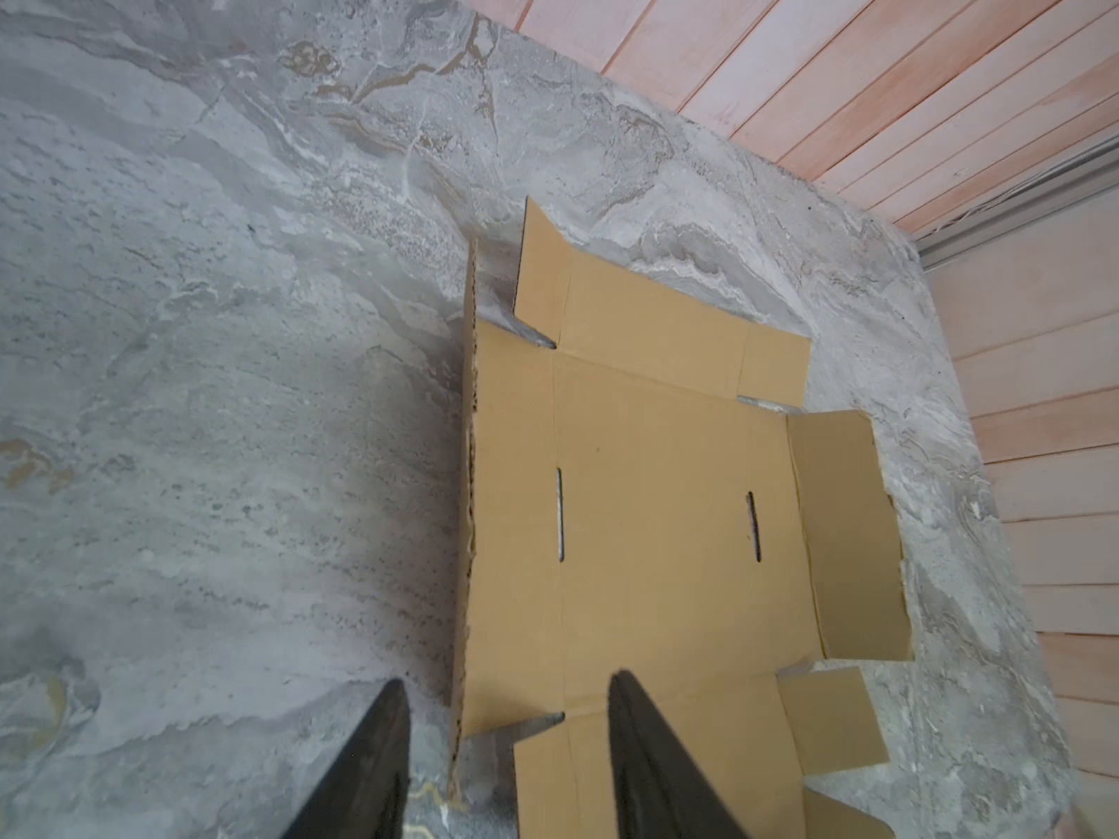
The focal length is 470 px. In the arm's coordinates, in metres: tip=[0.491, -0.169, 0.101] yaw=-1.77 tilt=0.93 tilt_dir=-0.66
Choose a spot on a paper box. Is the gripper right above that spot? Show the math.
Paper box: at (657, 465)
Going straight down, the gripper lands at: (390, 657)
Error right in the picture ≈ 0.136 m
Error up in the picture ≈ 0.079 m
Picture right, in the arm's axes = (cos(yaw), sin(yaw)) = (cos(-1.77), sin(-1.77)) = (-0.198, -0.980)
Picture up, in the arm's axes = (-sin(yaw), cos(yaw)) = (0.980, -0.198)
Move = error right · picture right + error up · picture up = 0.136 · (-0.198, -0.980) + 0.079 · (0.980, -0.198) = (0.050, -0.149) m
New position = tip + move = (0.491, -0.169) + (0.050, -0.149) = (0.541, -0.318) m
Distance to move = √(0.050² + (-0.149)²) = 0.157 m
Lined up (within 0.02 m)? 0.157 ≥ 0.02, so no
